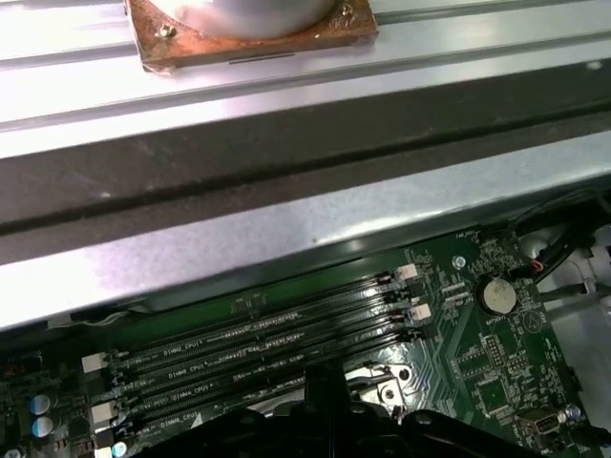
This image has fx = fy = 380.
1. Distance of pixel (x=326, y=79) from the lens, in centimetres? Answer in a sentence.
Pixel (x=326, y=79) lies at roughly 25.4 cm from the camera.
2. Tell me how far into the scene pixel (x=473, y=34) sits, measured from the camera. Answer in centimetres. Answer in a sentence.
The estimated depth of pixel (x=473, y=34) from the camera is 28.5 cm.
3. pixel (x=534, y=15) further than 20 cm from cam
yes
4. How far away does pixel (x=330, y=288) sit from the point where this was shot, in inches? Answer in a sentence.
The depth of pixel (x=330, y=288) is 7.7 in.
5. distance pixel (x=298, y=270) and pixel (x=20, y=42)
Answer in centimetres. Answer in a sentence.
The segment joining pixel (x=298, y=270) and pixel (x=20, y=42) has a length of 21.4 cm.
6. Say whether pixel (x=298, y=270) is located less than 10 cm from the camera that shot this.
no
